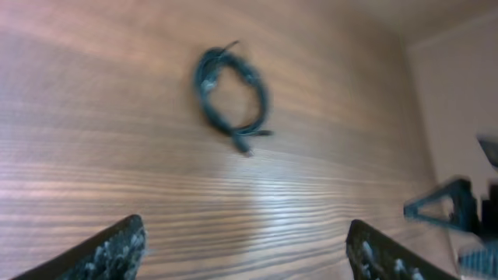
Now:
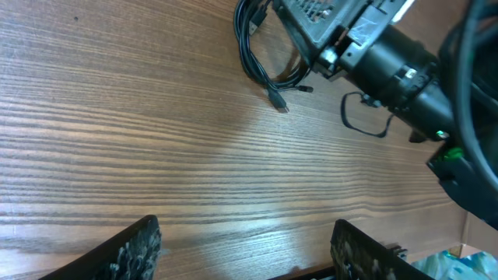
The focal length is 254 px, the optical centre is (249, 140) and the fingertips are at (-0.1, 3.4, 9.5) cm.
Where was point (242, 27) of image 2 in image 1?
[202, 85]
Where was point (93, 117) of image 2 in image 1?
[60, 174]
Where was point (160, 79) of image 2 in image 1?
[128, 134]
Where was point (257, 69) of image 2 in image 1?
[220, 118]
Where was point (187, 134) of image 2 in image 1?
[158, 184]
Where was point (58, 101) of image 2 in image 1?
[23, 161]
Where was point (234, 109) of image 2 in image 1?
[202, 157]
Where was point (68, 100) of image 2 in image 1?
[34, 159]
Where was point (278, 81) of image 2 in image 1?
[240, 128]
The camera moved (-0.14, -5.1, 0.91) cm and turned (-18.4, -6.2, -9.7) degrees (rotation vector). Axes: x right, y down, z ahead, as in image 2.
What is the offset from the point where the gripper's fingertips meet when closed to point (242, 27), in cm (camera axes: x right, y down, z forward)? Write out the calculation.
Match in image 1: (202, 85)
Lens distortion: small
Corrected for the turn = (202, 85) rotated by (18.4, 6.2, 9.7) degrees = (244, -15)
Disparity in y = -15 - 27 = -42 px
Pixels from centre = -15 - 140 = -155 px
Depth = (focal length · move down - pixels from centre · move ahead) / disparity = (254 · (-5.1) - (-155) · 0.91) / (-42) = (-1295.4 - (-141.05)) / (-42) = -1154.35 / (-42) = 27.5 cm
Right of the camera = (x - centre x) · depth / focal length = (242 - 249) · 27.5 / 254 = -0.8 cm
Down from the camera = (y - centre y) · depth / focal length = (27 - 140) · 27.5 / 254 = -12.2 cm
From the fingertips = (right, down, depth) - fingertips = (-0.8, -12.2, 27.5) - (-0.1, 3.4, 9.5) = (-0.7, -15.6, 18.0) cm
Between the fingers? no
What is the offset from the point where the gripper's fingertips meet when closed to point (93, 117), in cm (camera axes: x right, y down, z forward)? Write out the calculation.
Match in image 1: (60, 174)
Lens distortion: small
Corrected for the turn = (60, 174) rotated by (18.4, 6.2, 9.7) degrees = (99, 63)
Disparity in y = 63 - 117 = -54 px
Pixels from centre = 63 - 140 = -77 px
Depth = (focal length · move down - pixels from centre · move ahead) / disparity = (254 · (-5.1) - (-77) · 0.91) / (-54) = (-1295.4 - (-70.07)) / (-54) = -1225.33 / (-54) = 22.7 cm
Right of the camera ≈ -14.1 cm
Down from the camera ≈ -2.1 cm
From the fingertips = (right, down, depth) - fingertips = (-14.1, -2.1, 22.7) - (-0.1, 3.4, 9.5) = (-14.0, -5.5, 13.2) cm
Between the fingers? no
